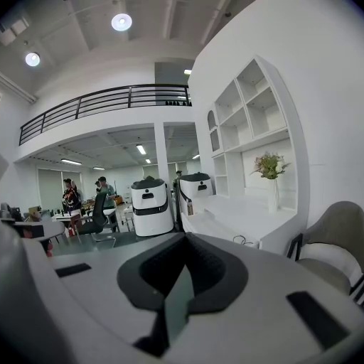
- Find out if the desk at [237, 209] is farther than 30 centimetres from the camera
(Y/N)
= Y
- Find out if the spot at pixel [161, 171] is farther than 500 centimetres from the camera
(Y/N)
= N
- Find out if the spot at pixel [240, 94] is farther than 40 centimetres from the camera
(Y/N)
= Y
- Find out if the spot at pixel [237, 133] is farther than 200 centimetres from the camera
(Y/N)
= N
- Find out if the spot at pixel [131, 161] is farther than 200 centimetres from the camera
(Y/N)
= Y
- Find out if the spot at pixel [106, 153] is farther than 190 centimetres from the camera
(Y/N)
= Y
